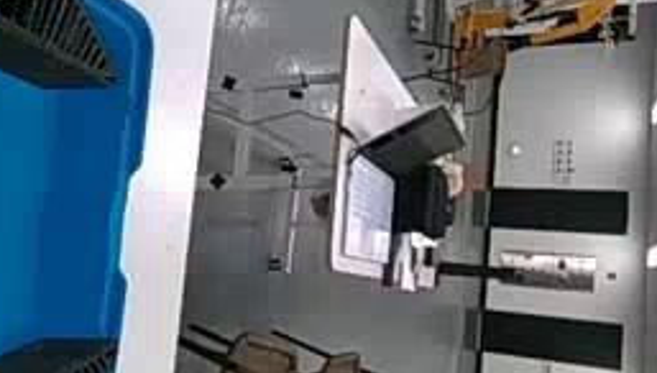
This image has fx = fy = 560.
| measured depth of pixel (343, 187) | 122.8 cm |
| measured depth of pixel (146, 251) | 54.9 cm |
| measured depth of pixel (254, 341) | 141.4 cm |
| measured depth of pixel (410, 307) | 499.7 cm |
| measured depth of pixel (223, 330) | 212.0 cm |
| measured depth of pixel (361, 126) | 135.4 cm |
